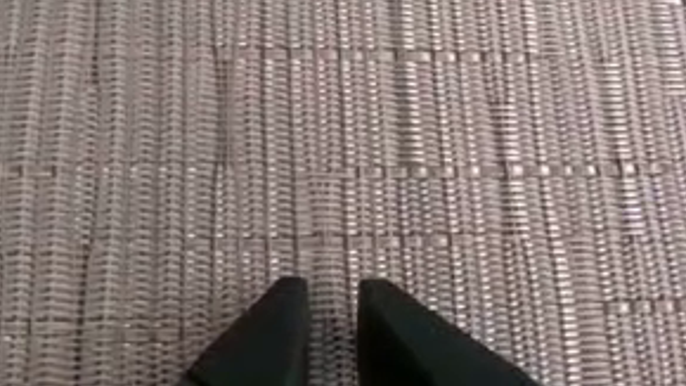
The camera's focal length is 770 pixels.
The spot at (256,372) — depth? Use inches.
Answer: 2.9 inches
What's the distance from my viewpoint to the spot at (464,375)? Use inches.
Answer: 3.0 inches
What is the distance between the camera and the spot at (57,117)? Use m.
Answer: 0.105 metres
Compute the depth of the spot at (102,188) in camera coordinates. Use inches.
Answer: 4.1 inches
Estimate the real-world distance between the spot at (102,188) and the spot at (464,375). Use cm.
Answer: 5.6 centimetres
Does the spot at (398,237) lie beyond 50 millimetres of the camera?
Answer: yes
